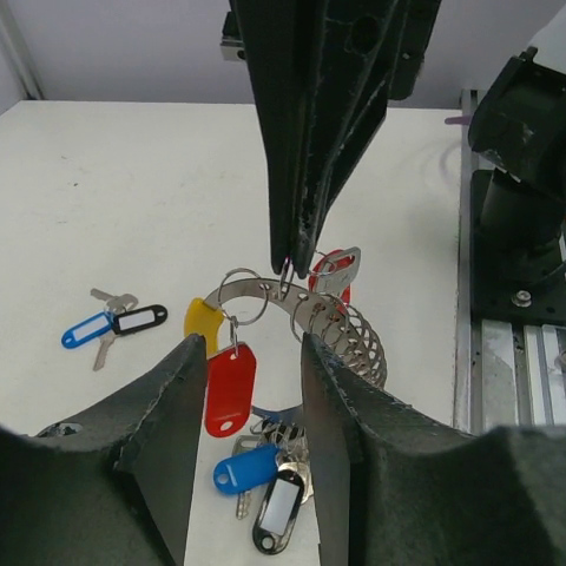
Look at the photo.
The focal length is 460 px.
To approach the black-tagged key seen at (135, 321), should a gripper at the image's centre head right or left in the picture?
left
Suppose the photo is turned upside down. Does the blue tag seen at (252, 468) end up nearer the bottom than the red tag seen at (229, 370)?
no
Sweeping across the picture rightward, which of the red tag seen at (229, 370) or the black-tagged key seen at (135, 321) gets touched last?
the red tag
